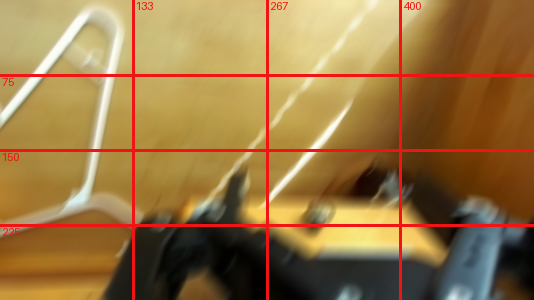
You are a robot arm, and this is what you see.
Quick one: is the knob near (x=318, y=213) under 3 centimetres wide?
Yes
